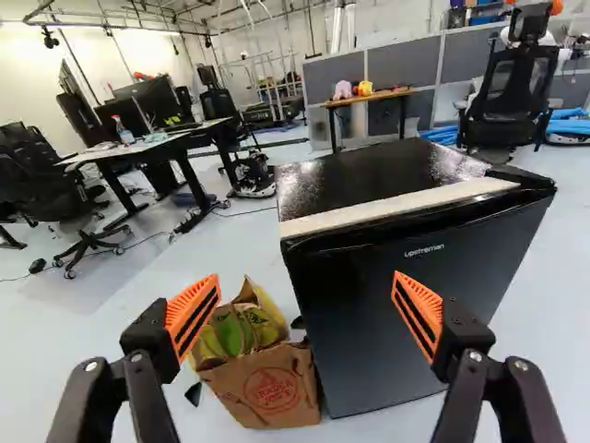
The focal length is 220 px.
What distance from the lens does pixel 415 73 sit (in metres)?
2.481

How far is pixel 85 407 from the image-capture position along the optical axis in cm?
8.3

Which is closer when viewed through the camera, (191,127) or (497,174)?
(497,174)

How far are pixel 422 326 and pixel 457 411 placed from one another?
5.3 cm

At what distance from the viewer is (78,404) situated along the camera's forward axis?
8.3 cm

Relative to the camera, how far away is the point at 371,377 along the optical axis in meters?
0.608

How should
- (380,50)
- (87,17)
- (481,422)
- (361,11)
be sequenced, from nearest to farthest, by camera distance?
(481,422)
(380,50)
(87,17)
(361,11)

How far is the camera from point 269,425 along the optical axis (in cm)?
76.5

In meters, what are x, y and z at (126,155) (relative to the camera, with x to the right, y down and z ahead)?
(-1.188, -0.500, 1.450)

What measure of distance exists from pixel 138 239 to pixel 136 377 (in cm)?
254.6

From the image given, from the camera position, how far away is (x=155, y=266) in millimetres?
1707

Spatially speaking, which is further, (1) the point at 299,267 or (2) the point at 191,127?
(2) the point at 191,127

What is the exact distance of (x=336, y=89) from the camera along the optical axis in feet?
8.043

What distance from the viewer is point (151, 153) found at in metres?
1.523

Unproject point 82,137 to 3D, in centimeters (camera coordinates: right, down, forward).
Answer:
(-350.4, -147.1, 337.1)

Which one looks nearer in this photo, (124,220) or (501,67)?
(501,67)

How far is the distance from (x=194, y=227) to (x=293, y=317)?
4.893 ft

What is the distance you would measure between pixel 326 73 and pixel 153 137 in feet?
6.610

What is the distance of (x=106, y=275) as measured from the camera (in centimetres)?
172.9

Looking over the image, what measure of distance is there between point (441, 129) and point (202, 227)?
120.07 inches

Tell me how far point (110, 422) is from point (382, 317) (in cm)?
44.5

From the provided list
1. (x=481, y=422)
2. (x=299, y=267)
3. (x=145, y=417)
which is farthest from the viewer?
(x=481, y=422)

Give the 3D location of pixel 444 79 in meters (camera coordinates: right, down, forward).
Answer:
(1.612, -1.733, 2.503)
